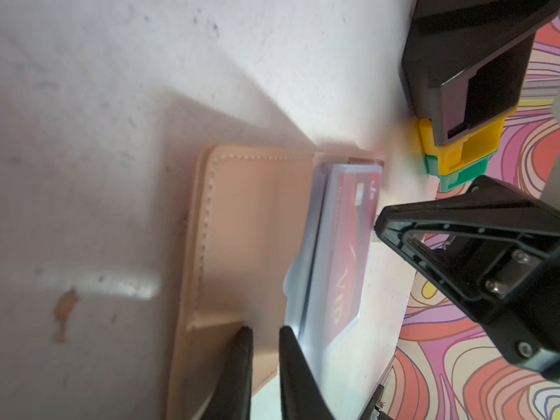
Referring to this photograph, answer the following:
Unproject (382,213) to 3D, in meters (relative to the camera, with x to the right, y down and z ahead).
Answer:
(0.067, 0.002, 0.163)

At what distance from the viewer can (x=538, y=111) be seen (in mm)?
656

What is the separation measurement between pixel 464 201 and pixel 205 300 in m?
0.168

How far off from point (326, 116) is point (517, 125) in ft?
2.781

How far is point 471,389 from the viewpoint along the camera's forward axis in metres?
0.641

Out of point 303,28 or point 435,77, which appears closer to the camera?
point 303,28

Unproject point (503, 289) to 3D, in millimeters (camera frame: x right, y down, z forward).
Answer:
(131, 43, 152)

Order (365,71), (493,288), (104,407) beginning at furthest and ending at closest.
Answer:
(493,288) > (365,71) > (104,407)

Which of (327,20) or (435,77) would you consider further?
(435,77)

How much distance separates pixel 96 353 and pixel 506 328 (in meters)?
0.200

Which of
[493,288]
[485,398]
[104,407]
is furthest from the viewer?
[485,398]

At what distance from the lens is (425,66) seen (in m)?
0.177

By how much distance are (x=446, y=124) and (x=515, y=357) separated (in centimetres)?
16.7

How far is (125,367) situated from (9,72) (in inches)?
2.51

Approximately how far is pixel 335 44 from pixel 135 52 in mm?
84

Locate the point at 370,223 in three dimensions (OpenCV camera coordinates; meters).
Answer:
(0.062, 0.008, 0.172)

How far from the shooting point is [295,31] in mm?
79

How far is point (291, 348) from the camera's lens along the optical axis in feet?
0.266

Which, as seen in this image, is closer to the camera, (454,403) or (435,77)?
(435,77)

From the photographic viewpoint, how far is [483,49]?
15.3 centimetres

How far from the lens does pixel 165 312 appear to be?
67 millimetres

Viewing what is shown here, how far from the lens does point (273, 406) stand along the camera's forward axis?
139 mm

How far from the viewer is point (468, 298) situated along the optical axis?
0.512ft
